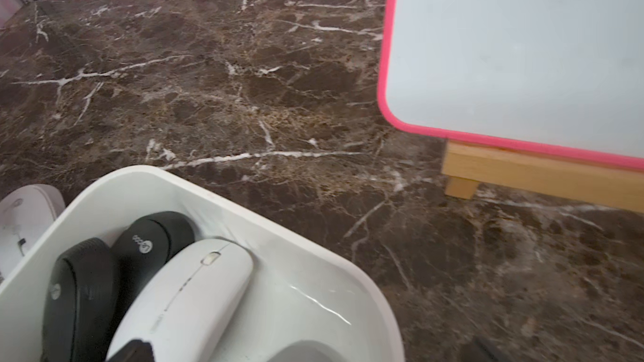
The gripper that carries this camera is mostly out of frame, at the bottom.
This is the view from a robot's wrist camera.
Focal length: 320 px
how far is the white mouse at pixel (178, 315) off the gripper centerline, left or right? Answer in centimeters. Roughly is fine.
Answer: 8 cm to the left, more or less.
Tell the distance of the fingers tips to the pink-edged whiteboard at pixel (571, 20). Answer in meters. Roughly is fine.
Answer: Roughly 0.20 m.
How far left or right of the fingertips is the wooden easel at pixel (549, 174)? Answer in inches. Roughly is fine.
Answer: 6 in to the right or so.
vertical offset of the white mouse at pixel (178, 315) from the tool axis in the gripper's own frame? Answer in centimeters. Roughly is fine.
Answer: For the arm to point straight at the white mouse at pixel (178, 315), its up/down shift in the end effector's frame is 7 cm down.
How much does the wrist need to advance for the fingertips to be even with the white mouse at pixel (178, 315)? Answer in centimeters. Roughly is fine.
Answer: 7 cm along the approach axis.
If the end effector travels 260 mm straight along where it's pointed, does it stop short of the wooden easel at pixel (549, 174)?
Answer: nope
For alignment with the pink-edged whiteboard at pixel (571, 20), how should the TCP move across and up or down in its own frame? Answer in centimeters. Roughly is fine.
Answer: Go 14 cm to the right and 8 cm up.
